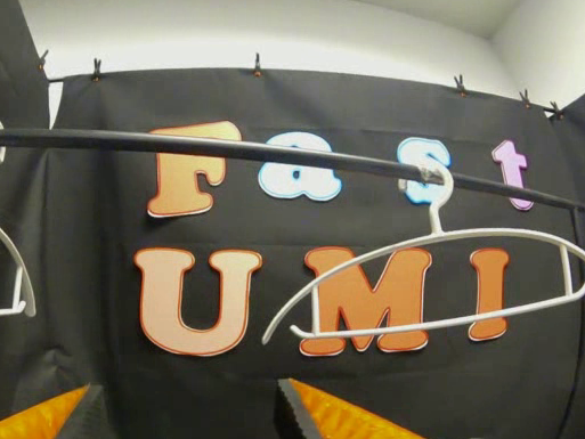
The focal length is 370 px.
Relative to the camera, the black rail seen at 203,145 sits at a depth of 0.307 metres.
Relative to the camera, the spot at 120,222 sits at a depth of 0.938 metres.
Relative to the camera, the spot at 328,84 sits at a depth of 1.251 metres.
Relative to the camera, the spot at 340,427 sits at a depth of 0.108 metres.
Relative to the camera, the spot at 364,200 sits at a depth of 1.042 metres.
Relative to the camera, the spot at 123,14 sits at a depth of 1.977 metres.
